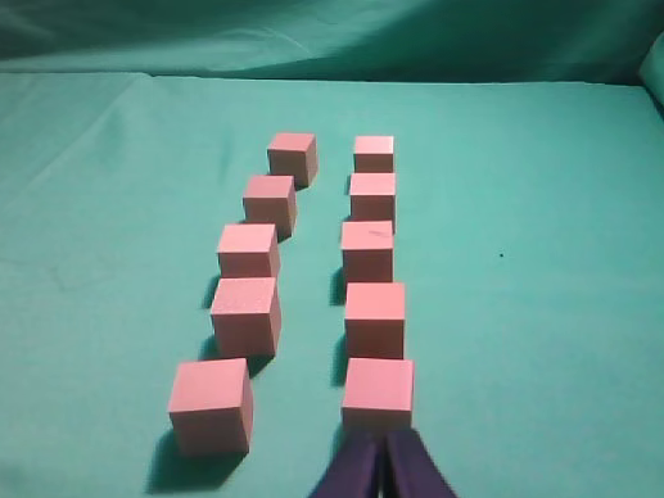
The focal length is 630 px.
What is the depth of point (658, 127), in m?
0.560
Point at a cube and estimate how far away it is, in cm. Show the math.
Pixel: (212, 397)
Opposite edges: (208, 361), (214, 454)
Apparent span = √((214 - 208)² + (454 - 361)²) = 93 px
Real span ≈ 4.0 cm
Depth = focal length · real span / apparent span = 630 · 4.0 / 93 = 27.1 cm
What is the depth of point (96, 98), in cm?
63.8
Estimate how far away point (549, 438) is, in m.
0.284
